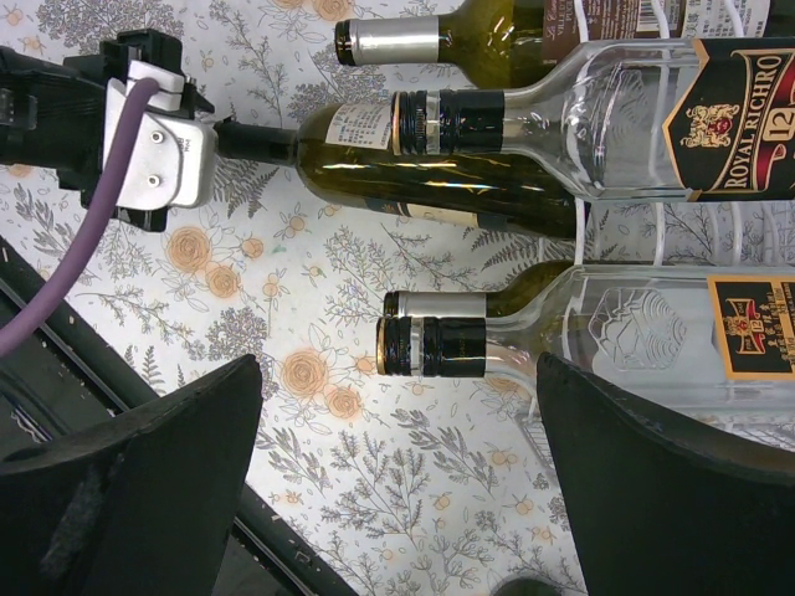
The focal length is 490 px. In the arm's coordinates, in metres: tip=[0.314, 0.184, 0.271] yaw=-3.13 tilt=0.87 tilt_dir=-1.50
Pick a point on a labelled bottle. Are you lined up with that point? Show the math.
Labelled bottle: pixel (503, 44)
Going straight down, the gripper lands at: (410, 345)
Gap right in the image: about 0.055 m
Gap up in the image: about 0.179 m
Image right, in the arm's axes = (cos(yaw), sin(yaw)) = (cos(-3.13), sin(-3.13)) = (-1.000, -0.012)
Image up, in the arm's axes = (-sin(yaw), cos(yaw)) = (0.012, -1.000)
Move = gap right * image right + gap up * image up = 0.055 * (-1.000, -0.012) + 0.179 * (0.012, -1.000) = (-0.053, -0.180) m
New position = tip + move = (0.314, 0.184) + (-0.053, -0.180) = (0.261, 0.004) m
Length of the move = sqrt((-0.053)^2 + (-0.180)^2) = 0.188 m
Lined up (within 0.02 m)? 0.188 >= 0.02, so no
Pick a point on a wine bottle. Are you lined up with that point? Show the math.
Wine bottle: pixel (343, 160)
Going straight down, the gripper lands at: (410, 345)
Gap right in the image: about -0.050 m
Gap up in the image: about 0.117 m
Image right, in the arm's axes = (cos(yaw), sin(yaw)) = (cos(-3.13), sin(-3.13)) = (-1.000, -0.012)
Image up, in the arm's axes = (-sin(yaw), cos(yaw)) = (0.012, -1.000)
Move = gap right * image right + gap up * image up = -0.050 * (-1.000, -0.012) + 0.117 * (0.012, -1.000) = (0.051, -0.116) m
New position = tip + move = (0.314, 0.184) + (0.051, -0.116) = (0.365, 0.068) m
Length of the move = sqrt(0.051^2 + (-0.116)^2) = 0.127 m
Lined up (within 0.02 m)? 0.127 >= 0.02, so no
